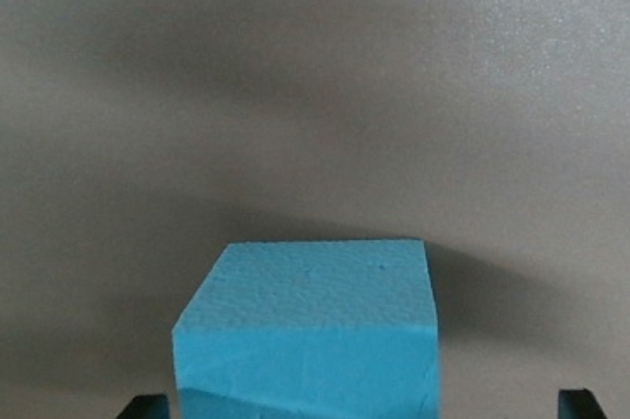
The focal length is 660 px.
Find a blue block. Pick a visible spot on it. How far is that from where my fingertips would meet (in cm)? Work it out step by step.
Where the fingertips would meet: at (365, 399), depth ≈ 16.4 cm
Blue block: at (309, 360), depth ≈ 14.5 cm
Ahead = object depth - fingertip depth = 14.5 - 16.4 = -1.9 cm
Right of the fingertips ≈ -1.1 cm
Down from the fingertips ≈ -1.6 cm
Total distance = √(ahead² + right² + down²) = √((-1.9)² + (-1.1)² + (-1.6)²) = 2.7 cm
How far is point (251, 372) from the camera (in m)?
0.14
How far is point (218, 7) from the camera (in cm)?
18.3
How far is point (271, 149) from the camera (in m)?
0.19
